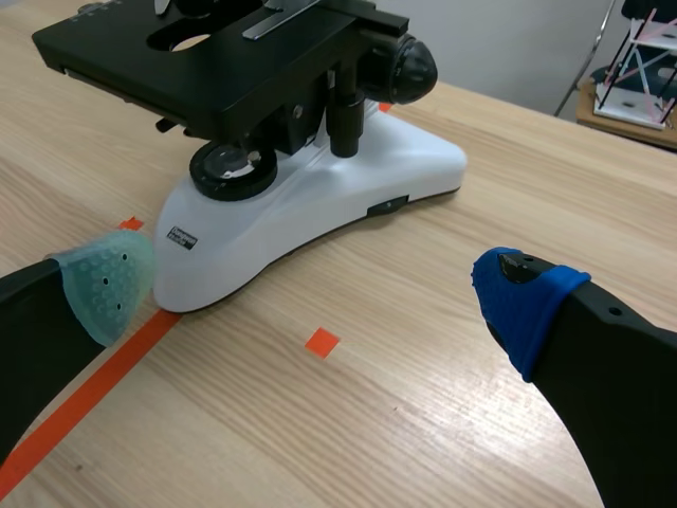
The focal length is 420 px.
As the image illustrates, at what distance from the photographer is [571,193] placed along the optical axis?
41.9cm

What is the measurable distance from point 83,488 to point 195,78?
25.1cm

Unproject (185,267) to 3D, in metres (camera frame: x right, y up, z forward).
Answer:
(-0.114, -0.011, 0.296)

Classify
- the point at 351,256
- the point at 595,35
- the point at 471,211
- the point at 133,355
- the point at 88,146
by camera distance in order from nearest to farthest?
the point at 133,355 → the point at 351,256 → the point at 471,211 → the point at 88,146 → the point at 595,35

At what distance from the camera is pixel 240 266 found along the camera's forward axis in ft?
1.01

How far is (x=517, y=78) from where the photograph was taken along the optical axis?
1360 millimetres

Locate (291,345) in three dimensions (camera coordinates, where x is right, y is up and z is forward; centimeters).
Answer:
(-4.1, -7.1, 31.2)

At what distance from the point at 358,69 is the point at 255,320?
199mm

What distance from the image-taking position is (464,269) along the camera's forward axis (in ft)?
1.18

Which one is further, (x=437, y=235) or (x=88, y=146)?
(x=88, y=146)

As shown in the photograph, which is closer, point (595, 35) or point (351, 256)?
point (351, 256)

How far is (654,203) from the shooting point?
0.41 metres

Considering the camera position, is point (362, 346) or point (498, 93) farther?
point (498, 93)

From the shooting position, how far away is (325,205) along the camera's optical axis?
33.6cm

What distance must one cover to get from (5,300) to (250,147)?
251mm

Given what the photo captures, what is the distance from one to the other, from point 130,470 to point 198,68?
24.3 centimetres

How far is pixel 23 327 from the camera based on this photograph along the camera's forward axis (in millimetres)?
81

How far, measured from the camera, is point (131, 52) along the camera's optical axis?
0.684 feet

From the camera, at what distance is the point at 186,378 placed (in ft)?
0.97

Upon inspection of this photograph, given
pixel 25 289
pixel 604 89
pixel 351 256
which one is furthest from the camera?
pixel 604 89

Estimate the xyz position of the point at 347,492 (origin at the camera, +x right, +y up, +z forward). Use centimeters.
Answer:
(0.1, -14.8, 25.2)

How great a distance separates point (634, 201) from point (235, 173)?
0.39m

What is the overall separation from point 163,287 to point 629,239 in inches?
16.15
